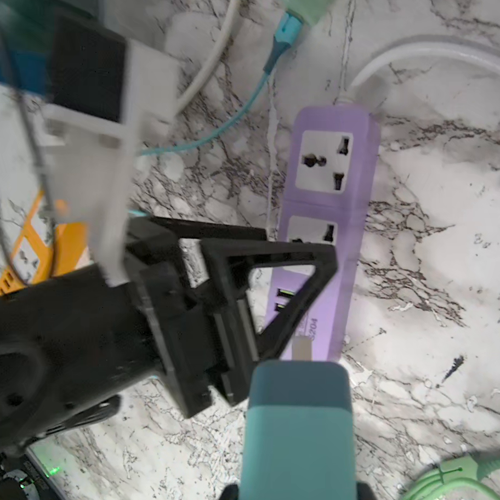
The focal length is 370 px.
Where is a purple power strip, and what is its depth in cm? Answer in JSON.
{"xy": [335, 136], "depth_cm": 22.5}
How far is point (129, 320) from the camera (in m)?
0.159
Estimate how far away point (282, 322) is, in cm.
17.1
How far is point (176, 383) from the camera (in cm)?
15.6
